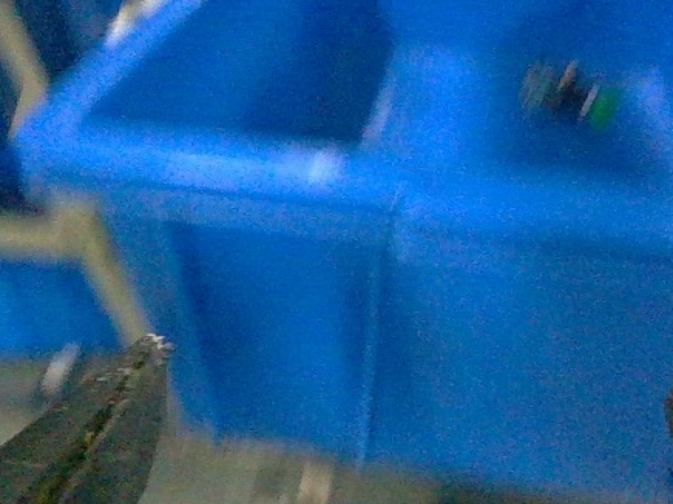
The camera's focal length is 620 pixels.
[INFO] the green button @ (604, 110) observed depth (mm): 513
[INFO] point (369, 275) observed depth (mm): 195
[INFO] point (312, 312) observed depth (mm): 217
[INFO] point (215, 0) observed depth (mm): 286
[INFO] point (145, 364) observed depth (mm): 92
[INFO] point (400, 281) observed depth (mm): 193
[INFO] point (150, 347) distance from lens (mm): 95
